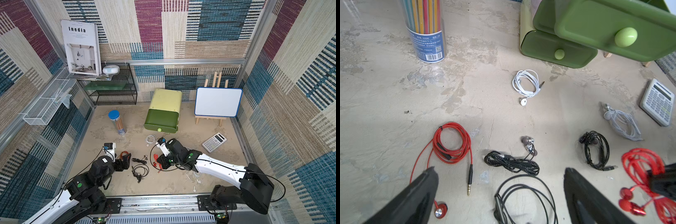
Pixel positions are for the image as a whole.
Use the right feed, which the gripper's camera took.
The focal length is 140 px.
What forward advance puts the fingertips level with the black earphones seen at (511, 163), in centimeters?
9.6
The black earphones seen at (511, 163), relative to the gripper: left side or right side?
right
